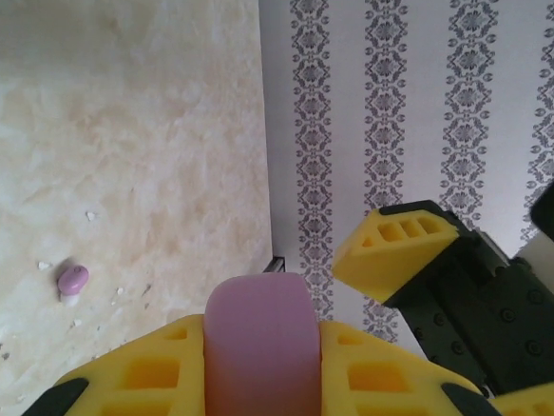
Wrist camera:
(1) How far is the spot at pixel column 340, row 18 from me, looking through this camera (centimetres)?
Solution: 66.2 cm
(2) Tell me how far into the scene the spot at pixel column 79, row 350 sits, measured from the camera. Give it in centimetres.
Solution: 26.8 cm
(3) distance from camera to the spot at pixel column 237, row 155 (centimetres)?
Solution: 55.0 cm
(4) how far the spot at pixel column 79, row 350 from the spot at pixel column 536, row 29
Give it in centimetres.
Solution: 74.2 cm
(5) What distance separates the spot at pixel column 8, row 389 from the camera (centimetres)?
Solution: 21.5 cm
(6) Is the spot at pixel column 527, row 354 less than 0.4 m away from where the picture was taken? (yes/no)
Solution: yes
